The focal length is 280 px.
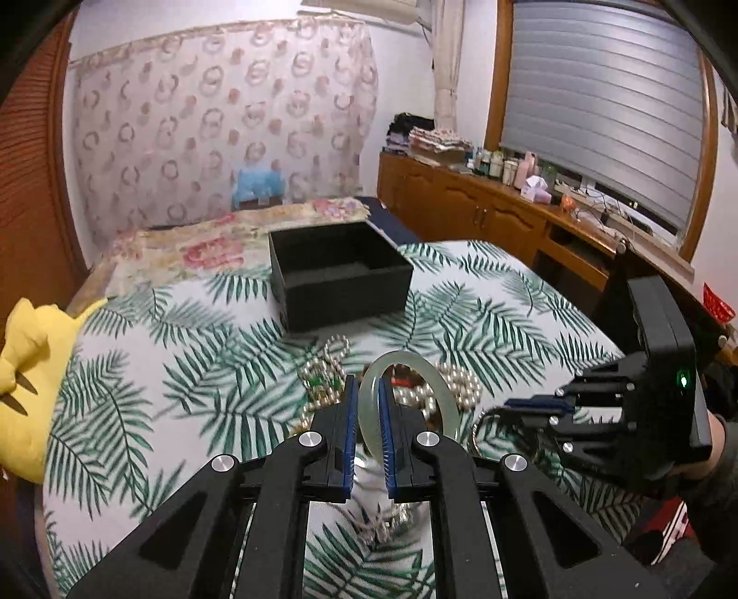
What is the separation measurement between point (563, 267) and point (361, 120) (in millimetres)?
1750

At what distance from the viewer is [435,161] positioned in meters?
1.616

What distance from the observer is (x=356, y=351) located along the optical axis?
261 millimetres

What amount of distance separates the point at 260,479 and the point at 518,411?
0.199 meters

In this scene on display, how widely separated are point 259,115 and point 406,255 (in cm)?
188.7

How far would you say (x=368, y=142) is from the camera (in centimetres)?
200.0

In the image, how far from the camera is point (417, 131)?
63.63 inches

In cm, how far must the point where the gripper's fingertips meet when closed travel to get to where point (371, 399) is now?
1.0

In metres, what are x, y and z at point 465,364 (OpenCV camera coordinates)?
(0.093, 0.049, 0.259)

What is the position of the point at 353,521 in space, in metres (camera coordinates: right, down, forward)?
(-0.010, 0.131, 0.144)

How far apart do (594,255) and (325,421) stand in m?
1.407

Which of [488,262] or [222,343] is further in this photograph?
[488,262]

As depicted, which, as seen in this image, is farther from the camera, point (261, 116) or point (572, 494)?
point (261, 116)

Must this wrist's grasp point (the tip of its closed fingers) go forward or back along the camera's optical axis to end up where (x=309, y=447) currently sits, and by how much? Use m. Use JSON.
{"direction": "back", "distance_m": 0.062}

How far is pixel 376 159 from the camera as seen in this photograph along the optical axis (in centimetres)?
211.6

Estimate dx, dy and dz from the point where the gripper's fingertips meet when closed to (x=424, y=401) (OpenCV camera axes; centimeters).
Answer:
(4.1, 3.0, 6.9)

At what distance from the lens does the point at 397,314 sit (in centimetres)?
30.8

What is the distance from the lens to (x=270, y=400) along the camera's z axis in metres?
0.209

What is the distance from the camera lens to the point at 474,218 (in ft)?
4.754

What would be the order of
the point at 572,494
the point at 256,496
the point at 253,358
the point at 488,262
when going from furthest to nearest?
the point at 488,262 → the point at 253,358 → the point at 572,494 → the point at 256,496

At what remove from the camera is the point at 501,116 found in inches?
57.56

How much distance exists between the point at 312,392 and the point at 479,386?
14.3 cm

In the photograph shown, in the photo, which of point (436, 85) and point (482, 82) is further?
point (436, 85)

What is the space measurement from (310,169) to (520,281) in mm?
1958

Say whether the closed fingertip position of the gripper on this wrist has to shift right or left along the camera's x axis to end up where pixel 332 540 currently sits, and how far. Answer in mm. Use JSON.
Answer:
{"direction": "left", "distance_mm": 22}

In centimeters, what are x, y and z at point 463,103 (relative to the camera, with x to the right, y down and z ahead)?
(71.8, -160.4, 163.8)

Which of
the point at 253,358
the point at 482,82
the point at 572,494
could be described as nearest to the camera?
the point at 572,494
